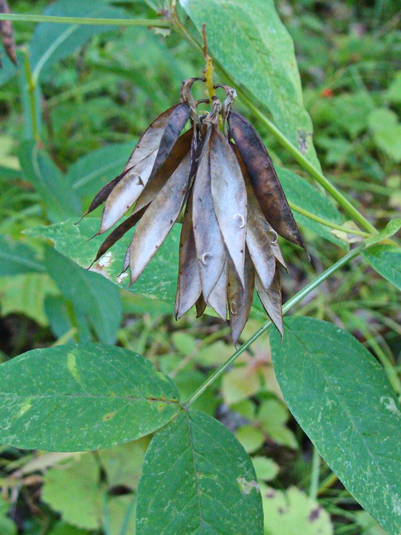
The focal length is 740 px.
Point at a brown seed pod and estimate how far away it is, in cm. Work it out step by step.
Position in the image: (264, 179)
Endpoints: (232, 110), (305, 249)
Size in the image = √((305 - 232)² + (249 - 110)²) = 157 px
Actual size ≈ 2.8 cm
Depth = focal length · actual size / size in the image = 740 · 2.8 / 157 = 13.2 cm
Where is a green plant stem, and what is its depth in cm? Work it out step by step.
Position in the image: (268, 322)
Endpoints: (182, 406), (359, 247)
Size in the image = √((359 - 182)² + (406 - 247)²) = 238 px
Actual size ≈ 5.4 cm
Depth = focal length · actual size / size in the image = 740 · 5.4 / 238 = 16.8 cm
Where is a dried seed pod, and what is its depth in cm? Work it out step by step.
Position in the image: (207, 224)
Endpoints: (207, 301), (209, 125)
Size in the image = √((209 - 207)² + (301 - 125)²) = 176 px
Actual size ≈ 3.1 cm
Depth = focal length · actual size / size in the image = 740 · 3.1 / 176 = 13.0 cm
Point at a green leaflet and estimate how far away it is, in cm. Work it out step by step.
Position in the image: (114, 259)
Endpoints: (26, 230), (176, 278)
Size in the image = √((176 - 26)² + (278 - 230)²) = 157 px
Actual size ≈ 3.5 cm
Depth = focal length · actual size / size in the image = 740 · 3.5 / 157 = 16.5 cm
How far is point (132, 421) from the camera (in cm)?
15.0
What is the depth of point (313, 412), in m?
0.149
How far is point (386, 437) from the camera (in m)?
0.150
